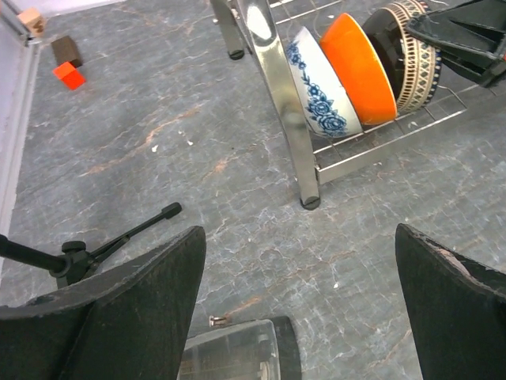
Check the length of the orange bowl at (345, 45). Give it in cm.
10.4 centimetres
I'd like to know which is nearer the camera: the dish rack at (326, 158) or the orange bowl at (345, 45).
The orange bowl
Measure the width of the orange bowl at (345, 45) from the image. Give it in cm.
3.8 centimetres
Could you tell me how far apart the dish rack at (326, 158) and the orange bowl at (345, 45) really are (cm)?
14.3 centimetres
